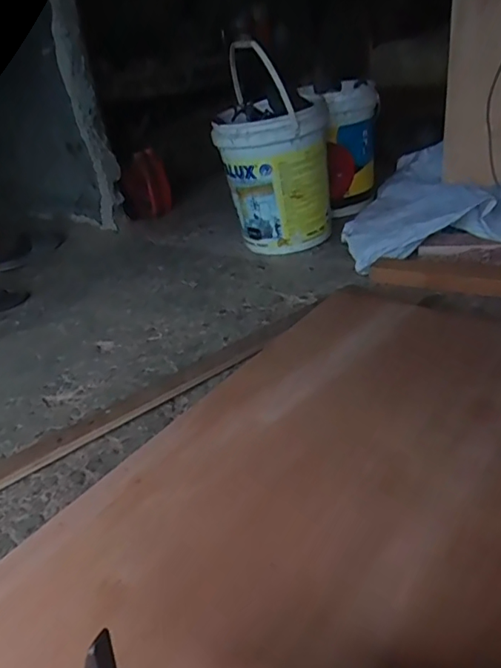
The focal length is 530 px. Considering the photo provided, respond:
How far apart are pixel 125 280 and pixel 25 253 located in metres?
0.49

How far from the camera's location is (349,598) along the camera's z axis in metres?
0.51

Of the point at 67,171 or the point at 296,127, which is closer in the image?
the point at 296,127

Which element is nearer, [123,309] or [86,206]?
[123,309]

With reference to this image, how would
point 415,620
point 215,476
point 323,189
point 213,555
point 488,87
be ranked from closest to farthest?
point 415,620 → point 213,555 → point 215,476 → point 488,87 → point 323,189

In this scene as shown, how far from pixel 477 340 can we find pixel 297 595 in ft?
1.75

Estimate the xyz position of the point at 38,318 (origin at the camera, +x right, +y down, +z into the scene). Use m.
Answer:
(-0.531, -0.040, 1.336)

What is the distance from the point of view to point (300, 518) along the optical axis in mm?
591

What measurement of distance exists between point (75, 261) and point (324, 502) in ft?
4.20

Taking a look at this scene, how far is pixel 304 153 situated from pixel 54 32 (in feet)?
2.70

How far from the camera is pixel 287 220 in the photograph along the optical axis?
4.636 ft

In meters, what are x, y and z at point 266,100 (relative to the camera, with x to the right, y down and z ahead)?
(0.040, -0.591, 1.351)

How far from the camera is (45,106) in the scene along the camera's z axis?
1707mm

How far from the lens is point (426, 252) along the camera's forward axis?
1.32 m

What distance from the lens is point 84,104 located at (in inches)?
63.94

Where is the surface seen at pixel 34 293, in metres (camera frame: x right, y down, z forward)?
(-0.594, -0.111, 1.469)

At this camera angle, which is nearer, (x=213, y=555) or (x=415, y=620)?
(x=415, y=620)

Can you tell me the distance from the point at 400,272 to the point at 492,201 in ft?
0.93

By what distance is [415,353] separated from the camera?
2.775ft

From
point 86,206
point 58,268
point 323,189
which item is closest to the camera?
point 323,189

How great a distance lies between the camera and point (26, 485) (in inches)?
33.13

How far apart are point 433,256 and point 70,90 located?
1157 mm

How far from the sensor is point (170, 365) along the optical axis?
1.08m
